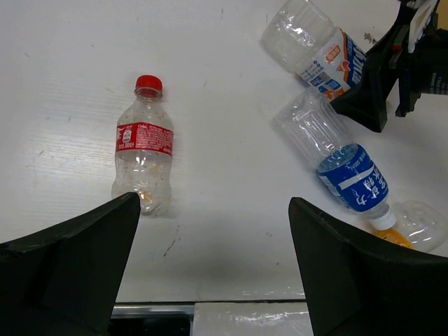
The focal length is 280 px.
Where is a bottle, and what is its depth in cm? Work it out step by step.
Position in the image: (145, 136)
Edges: (116, 143), (172, 145)
Size in pixels = √((172 − 116)² + (145 − 143)²) = 56 px
True size ≈ 5.8 cm
Distance = focal length × true size / size in pixels = 280 × 5.8 / 56 = 29.0 cm
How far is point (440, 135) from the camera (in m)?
0.442
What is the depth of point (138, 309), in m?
0.319
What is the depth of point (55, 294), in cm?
7.8
